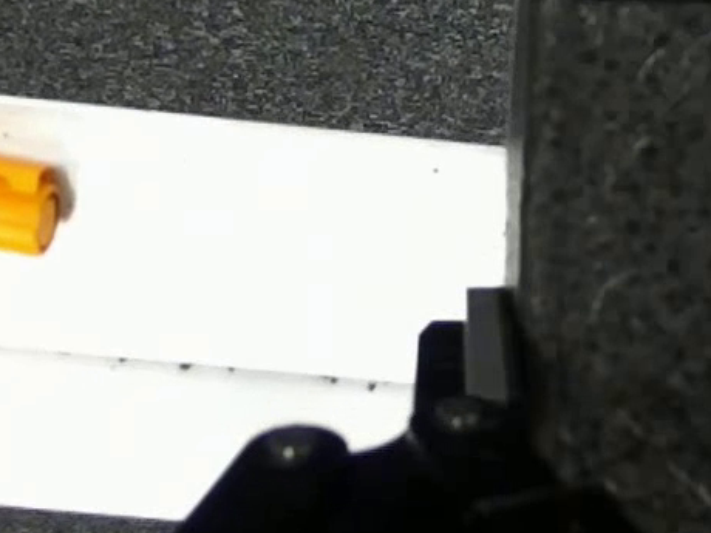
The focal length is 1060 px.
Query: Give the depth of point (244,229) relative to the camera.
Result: Around 231 millimeters
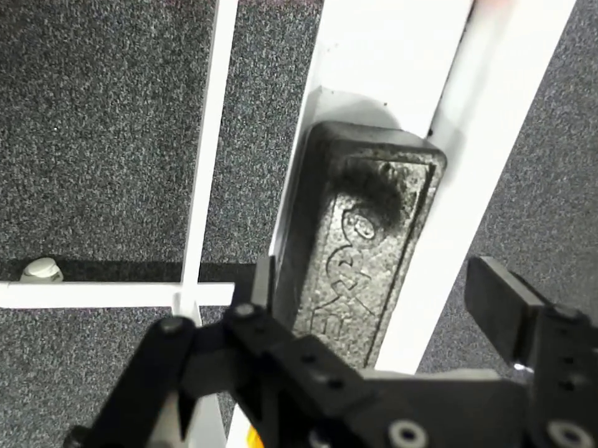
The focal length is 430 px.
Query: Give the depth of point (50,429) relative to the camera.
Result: Around 1156 millimeters
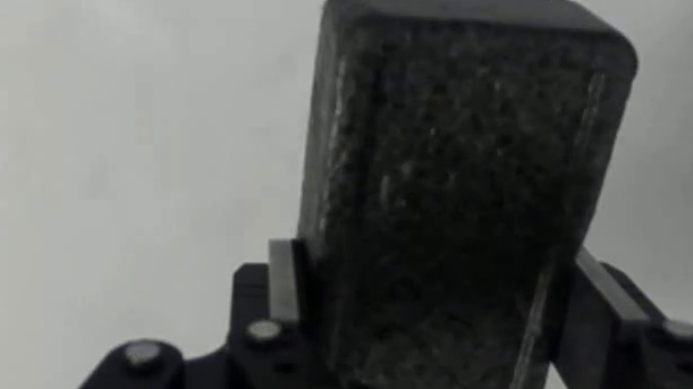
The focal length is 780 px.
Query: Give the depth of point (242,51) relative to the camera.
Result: Around 334 millimeters
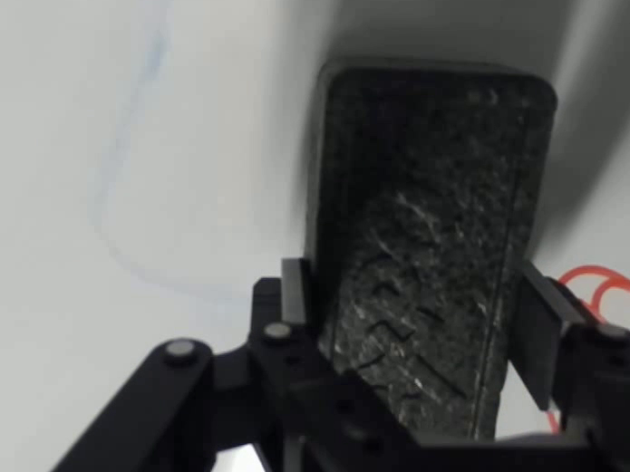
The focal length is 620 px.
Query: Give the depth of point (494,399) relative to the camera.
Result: Around 161 millimeters
